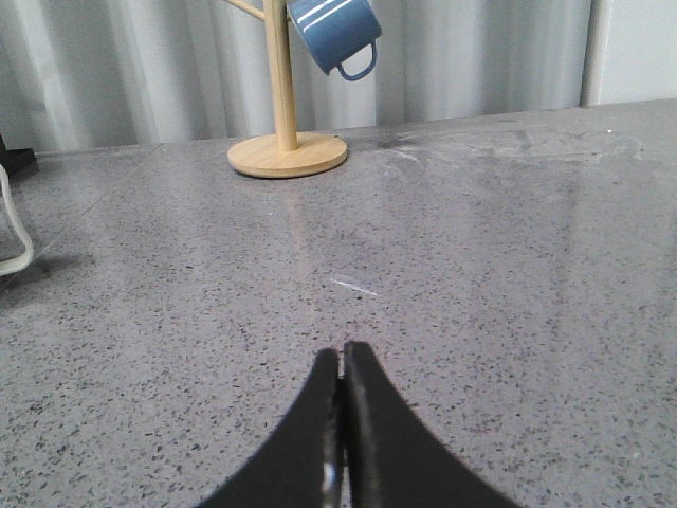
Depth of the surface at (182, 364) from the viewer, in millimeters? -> 250 millimeters
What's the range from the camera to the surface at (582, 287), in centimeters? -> 28.3 centimeters
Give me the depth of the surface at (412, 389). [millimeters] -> 222 millimeters
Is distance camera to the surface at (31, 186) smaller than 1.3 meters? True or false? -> True
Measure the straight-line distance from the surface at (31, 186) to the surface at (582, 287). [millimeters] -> 525 millimeters
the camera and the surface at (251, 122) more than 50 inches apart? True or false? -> False
